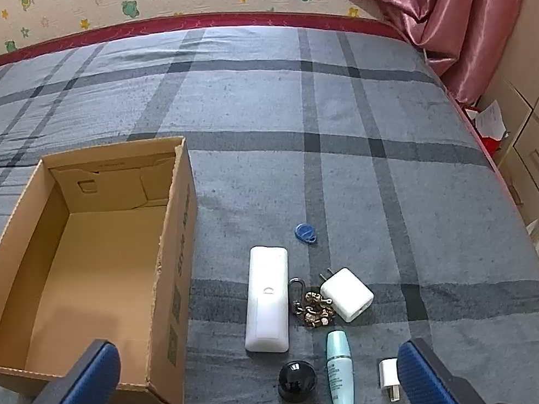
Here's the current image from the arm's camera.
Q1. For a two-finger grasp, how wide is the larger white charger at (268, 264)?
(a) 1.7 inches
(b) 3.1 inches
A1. (a)

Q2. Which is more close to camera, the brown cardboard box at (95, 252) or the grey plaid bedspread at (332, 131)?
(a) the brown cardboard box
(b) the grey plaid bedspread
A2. (a)

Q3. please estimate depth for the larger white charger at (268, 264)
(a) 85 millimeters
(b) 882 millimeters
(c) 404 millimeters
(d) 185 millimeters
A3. (c)

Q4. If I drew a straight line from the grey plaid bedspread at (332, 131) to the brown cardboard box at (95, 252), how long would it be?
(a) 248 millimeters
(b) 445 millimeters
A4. (b)

